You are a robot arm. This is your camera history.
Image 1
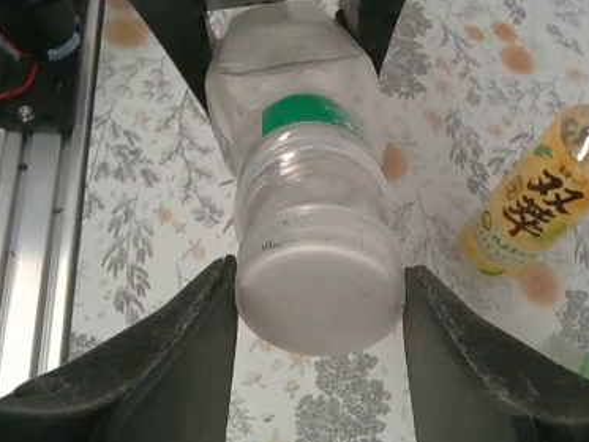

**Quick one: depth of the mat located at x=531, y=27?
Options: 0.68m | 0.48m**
0.68m

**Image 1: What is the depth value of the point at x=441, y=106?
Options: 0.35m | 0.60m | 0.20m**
0.60m

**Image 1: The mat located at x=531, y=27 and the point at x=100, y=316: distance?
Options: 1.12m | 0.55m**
0.55m

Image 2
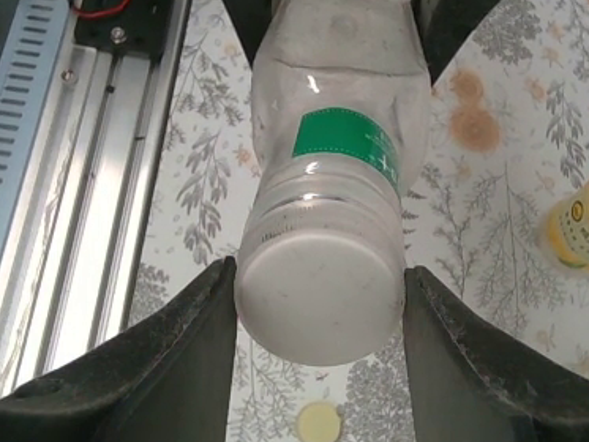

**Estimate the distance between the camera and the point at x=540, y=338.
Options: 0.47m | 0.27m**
0.47m

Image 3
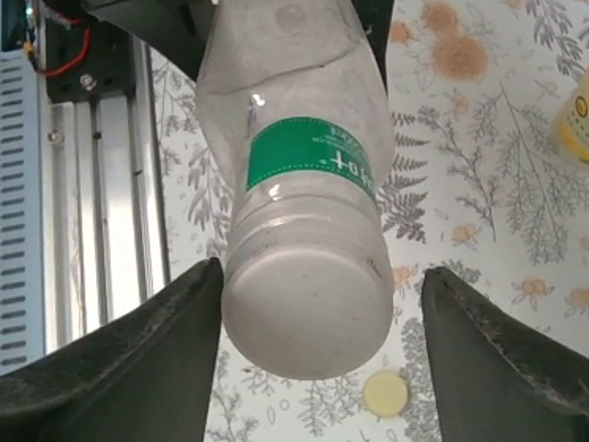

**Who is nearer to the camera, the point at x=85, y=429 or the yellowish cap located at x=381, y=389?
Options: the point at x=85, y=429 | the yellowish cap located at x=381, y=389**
the point at x=85, y=429

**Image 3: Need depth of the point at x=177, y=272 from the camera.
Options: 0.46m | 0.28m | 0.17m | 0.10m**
0.46m

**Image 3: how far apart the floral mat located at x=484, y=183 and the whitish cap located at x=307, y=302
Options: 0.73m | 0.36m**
0.36m

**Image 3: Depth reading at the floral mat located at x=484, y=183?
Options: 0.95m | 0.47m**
0.47m

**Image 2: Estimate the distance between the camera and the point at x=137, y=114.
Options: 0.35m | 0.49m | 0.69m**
0.49m

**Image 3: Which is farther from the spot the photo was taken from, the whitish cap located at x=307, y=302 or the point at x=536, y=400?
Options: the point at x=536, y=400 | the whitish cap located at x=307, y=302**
the whitish cap located at x=307, y=302

